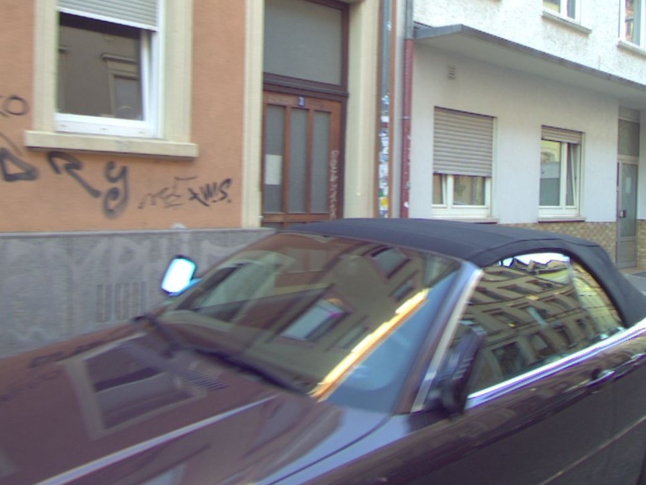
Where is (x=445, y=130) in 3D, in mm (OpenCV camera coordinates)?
(1556, -1385, 8646)

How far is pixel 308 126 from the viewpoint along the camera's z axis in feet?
23.6

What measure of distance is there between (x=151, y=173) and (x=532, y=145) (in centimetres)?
646

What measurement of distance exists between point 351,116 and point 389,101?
1.56 ft

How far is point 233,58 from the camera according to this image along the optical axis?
6.14 metres

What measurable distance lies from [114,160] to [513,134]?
626 cm

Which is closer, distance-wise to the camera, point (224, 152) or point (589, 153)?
point (224, 152)

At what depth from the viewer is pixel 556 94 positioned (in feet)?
34.6

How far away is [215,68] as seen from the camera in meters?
6.00

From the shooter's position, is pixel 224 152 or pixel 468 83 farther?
pixel 468 83

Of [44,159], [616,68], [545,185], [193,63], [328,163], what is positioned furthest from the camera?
[616,68]

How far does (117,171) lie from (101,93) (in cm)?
345

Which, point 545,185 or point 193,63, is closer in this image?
point 193,63

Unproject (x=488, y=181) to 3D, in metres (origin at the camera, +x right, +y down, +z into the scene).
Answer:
(2.31, -0.83, 9.54)

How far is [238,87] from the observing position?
245 inches

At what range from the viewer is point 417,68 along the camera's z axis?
8084 mm

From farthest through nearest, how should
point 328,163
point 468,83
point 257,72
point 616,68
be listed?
point 616,68 > point 468,83 > point 328,163 > point 257,72

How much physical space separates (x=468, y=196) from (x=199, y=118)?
4722mm

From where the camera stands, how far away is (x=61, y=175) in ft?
16.6

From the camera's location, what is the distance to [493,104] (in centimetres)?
931

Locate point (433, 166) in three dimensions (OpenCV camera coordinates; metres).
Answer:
(1.38, -0.92, 8.45)

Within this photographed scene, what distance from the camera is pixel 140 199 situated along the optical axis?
557 centimetres

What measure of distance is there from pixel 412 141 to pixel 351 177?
41.3 inches
